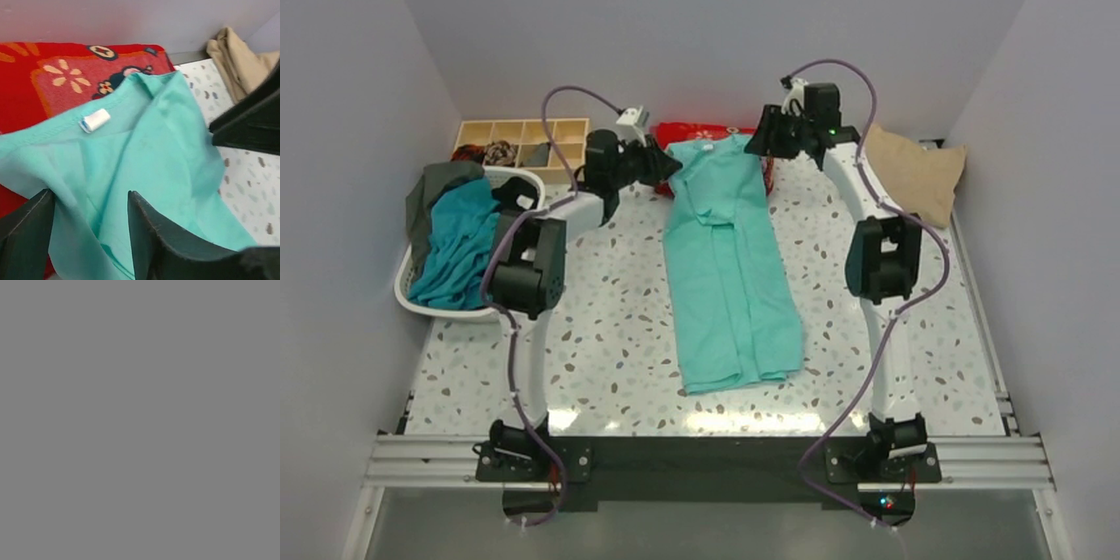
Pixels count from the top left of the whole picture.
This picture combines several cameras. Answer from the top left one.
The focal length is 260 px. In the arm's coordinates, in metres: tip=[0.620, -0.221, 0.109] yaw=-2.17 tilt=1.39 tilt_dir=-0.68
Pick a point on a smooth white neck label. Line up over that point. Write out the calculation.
Smooth white neck label: pixel (95, 120)
Where the gripper would land: (82, 202)
Error right in the picture: about 0.013 m
Error up in the picture: about 0.078 m
Picture right, in the arm's axes = (cos(yaw), sin(yaw)) = (cos(-2.17), sin(-2.17)) = (-0.564, -0.826)
Picture up, in the arm's axes = (-sin(yaw), cos(yaw)) = (0.826, -0.564)
Move = error right * picture right + error up * picture up = 0.013 * (-0.564, -0.826) + 0.078 * (0.826, -0.564) = (0.057, -0.055) m
New position = tip + move = (0.620, -0.221) + (0.057, -0.055) = (0.677, -0.276) m
Length of the move = sqrt(0.057^2 + (-0.055)^2) = 0.079 m
Lined up already (within 0.02 m)? 0.079 >= 0.02, so no
